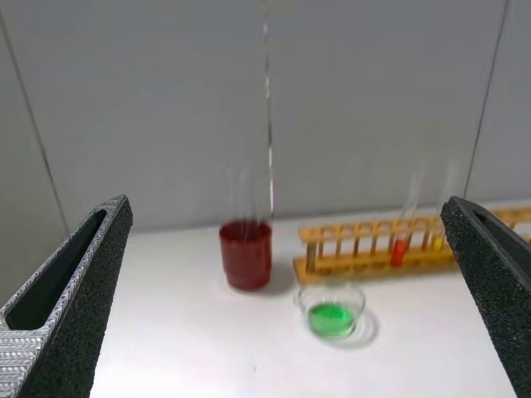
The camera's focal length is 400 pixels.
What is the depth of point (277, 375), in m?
0.47
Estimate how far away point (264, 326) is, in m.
0.54
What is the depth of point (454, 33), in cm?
67.3
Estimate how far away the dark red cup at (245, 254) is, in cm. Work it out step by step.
Real span ≈ 10.7 cm
Edge pixels: (245, 220), (245, 289)
Span in pixels = 289 − 220 = 69 px
Depth = focal length × real span ÷ span in pixels = 400 × 10.7 ÷ 69 = 62.0 cm
